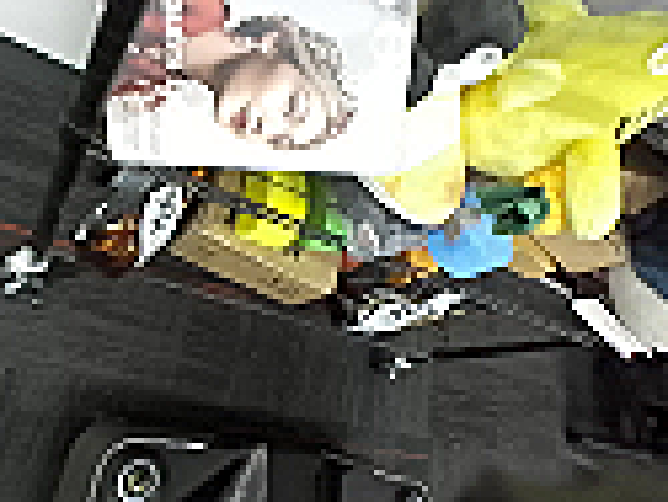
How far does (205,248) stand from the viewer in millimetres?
793

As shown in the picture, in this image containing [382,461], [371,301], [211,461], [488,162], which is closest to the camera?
[488,162]

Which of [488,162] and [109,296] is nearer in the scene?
[488,162]

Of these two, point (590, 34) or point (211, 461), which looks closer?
point (590, 34)

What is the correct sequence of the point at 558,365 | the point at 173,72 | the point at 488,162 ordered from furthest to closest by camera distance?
the point at 558,365 → the point at 488,162 → the point at 173,72

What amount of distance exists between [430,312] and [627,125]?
1.747 feet

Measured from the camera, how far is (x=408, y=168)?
0.531 metres

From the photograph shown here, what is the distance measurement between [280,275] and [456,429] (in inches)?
35.73

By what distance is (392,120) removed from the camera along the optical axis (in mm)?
434

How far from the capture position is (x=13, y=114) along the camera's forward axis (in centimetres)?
92.7

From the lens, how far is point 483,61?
0.473 m

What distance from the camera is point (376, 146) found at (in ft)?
1.435

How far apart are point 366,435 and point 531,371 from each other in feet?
2.551

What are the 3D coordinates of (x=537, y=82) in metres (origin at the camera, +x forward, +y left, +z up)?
(0.491, -0.205, 0.170)

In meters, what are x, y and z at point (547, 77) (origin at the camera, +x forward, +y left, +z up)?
(0.486, -0.213, 0.174)

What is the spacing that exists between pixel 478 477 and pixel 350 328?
2.544 feet

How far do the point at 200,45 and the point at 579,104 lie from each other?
0.369 metres

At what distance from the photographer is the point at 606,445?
1664 millimetres

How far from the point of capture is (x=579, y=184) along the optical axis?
1.638ft

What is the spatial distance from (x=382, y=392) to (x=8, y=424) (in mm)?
860

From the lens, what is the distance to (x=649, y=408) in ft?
6.510

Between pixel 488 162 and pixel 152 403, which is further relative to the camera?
pixel 152 403

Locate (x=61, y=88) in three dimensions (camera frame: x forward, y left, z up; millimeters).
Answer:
(972, 556, 333)
